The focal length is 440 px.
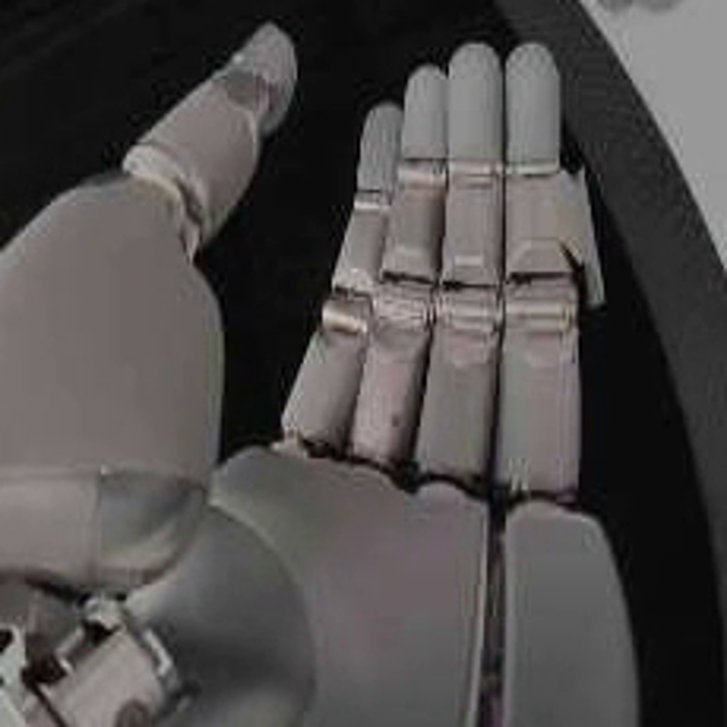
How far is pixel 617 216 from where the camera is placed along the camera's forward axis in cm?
28.9

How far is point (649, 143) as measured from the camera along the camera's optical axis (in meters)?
0.237

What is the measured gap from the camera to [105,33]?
36.29 inches

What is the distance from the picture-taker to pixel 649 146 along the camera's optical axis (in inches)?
9.35

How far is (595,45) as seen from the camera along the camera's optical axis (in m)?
0.242

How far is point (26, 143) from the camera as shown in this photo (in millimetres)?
902

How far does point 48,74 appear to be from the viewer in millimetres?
927

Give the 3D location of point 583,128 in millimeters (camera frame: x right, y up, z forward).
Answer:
(170, 126, 289)

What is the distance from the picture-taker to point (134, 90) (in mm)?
886

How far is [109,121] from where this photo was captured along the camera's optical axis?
0.882 meters
